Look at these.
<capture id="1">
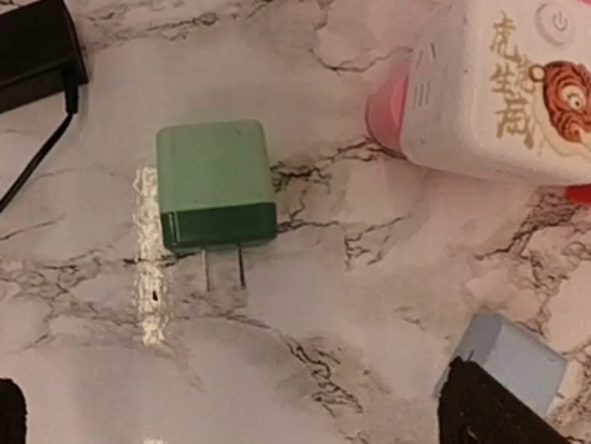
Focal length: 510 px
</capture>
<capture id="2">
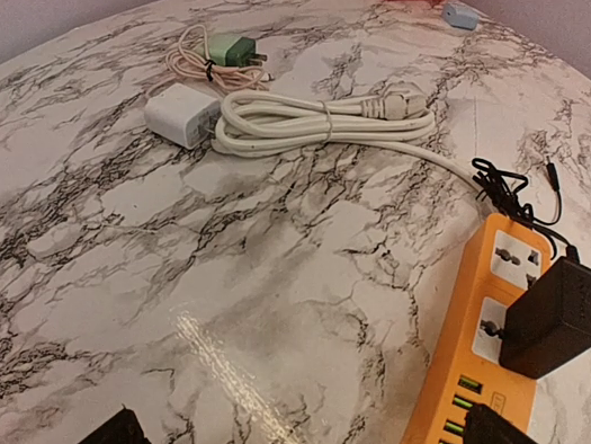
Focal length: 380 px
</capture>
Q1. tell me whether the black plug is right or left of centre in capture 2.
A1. Right

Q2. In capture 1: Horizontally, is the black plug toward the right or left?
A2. Left

